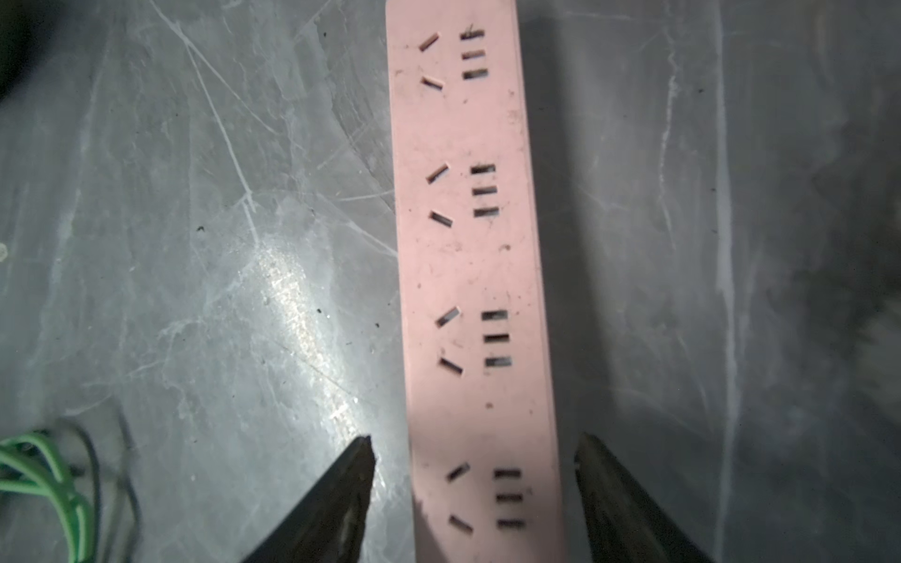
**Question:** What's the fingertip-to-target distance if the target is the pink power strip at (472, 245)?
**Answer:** 6 cm

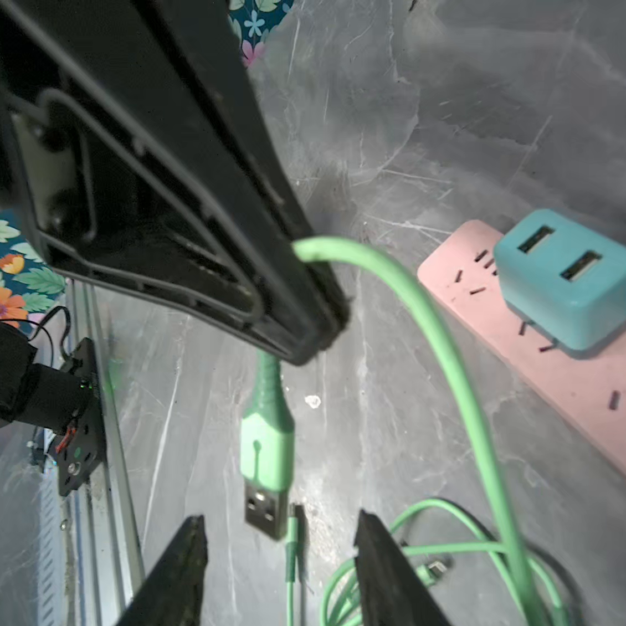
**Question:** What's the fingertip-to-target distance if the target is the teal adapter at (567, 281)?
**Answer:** 12 cm

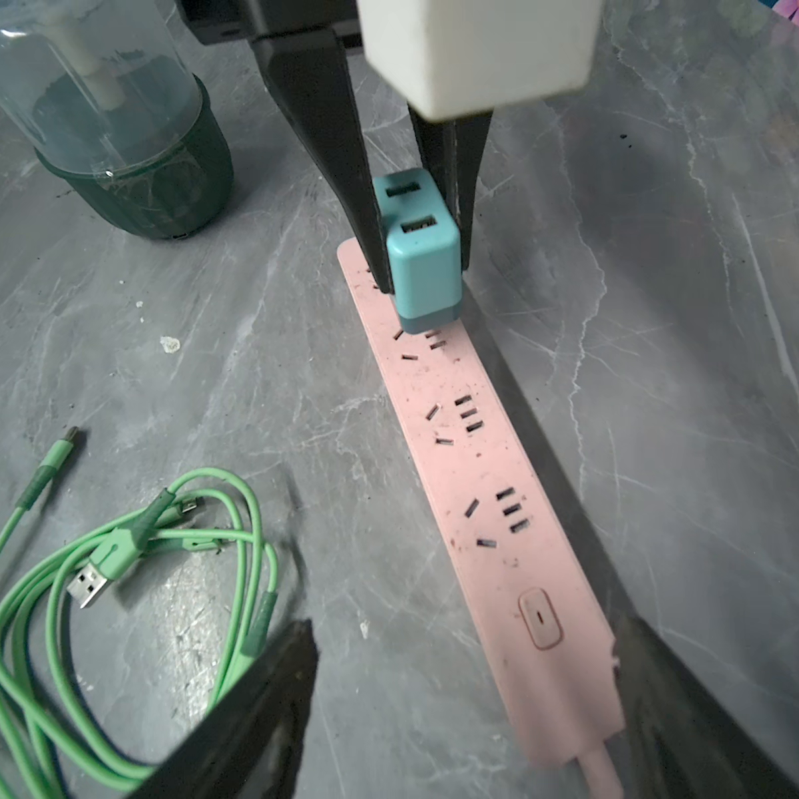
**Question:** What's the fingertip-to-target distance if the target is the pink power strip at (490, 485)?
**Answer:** 8 cm

